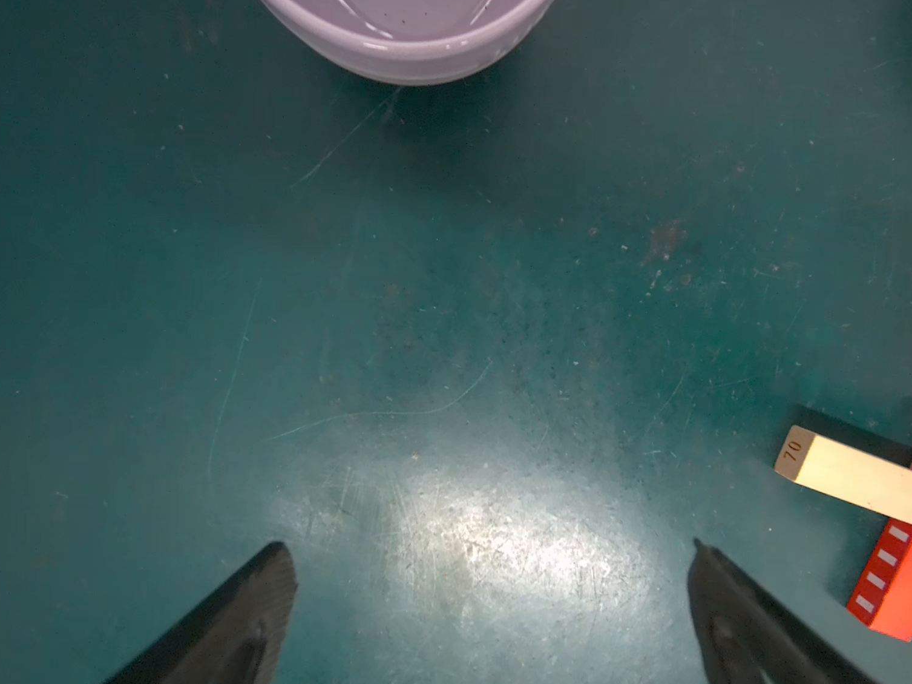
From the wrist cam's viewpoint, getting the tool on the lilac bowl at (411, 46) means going up.
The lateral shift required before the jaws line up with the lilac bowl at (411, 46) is 22mm left.
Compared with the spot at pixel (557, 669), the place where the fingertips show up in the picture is higher.
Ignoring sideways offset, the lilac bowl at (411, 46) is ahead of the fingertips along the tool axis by 74mm.
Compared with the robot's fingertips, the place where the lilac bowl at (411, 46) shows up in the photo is higher.
